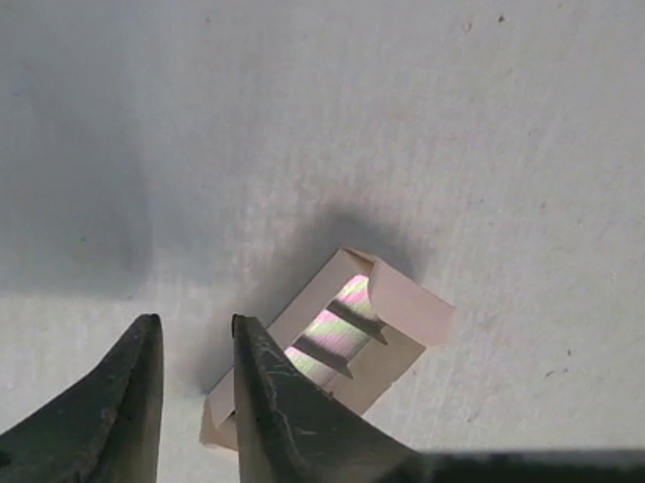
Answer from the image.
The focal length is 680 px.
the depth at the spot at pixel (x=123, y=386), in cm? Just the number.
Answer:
9.6
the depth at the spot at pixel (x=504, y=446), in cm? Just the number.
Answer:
22.7
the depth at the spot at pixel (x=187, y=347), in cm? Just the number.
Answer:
16.5
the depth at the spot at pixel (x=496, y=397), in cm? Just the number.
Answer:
21.2
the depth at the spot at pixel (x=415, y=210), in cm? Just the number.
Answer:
16.8
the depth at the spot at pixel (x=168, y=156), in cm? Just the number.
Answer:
13.9
